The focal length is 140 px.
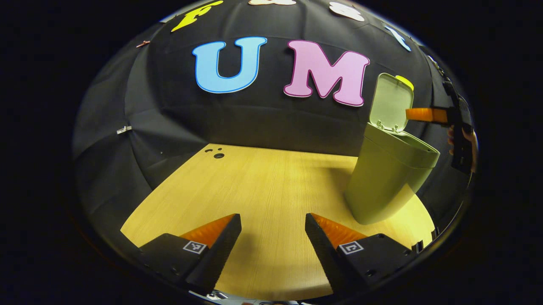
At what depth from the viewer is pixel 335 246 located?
0.075 metres

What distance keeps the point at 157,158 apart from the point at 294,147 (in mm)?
787

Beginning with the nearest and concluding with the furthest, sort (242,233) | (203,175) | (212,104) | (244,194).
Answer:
(242,233) → (244,194) → (203,175) → (212,104)

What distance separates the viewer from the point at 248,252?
0.231 meters

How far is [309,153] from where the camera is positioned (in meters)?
0.689

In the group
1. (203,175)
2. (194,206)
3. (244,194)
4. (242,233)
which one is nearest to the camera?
(242,233)

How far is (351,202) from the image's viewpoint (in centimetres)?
35.7

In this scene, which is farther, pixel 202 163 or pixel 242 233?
pixel 202 163

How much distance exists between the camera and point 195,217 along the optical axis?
0.987 ft

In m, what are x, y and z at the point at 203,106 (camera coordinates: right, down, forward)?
(-0.326, -0.266, 0.543)

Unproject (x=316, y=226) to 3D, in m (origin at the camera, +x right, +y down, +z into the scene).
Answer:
(0.044, 0.081, 0.115)

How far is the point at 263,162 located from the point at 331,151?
0.355 metres

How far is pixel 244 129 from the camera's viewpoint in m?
0.622

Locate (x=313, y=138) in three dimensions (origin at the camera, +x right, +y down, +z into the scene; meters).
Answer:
(0.197, -0.095, 0.624)

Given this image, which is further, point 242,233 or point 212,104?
point 212,104

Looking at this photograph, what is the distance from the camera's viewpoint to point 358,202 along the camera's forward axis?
32.1cm

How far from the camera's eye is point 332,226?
0.109m

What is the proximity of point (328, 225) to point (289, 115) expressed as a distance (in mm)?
529

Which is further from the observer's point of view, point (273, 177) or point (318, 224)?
point (273, 177)

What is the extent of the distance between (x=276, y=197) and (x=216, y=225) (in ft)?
1.052

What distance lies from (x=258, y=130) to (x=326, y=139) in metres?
0.327

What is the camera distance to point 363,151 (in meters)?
0.322

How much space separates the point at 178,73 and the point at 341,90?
764 millimetres
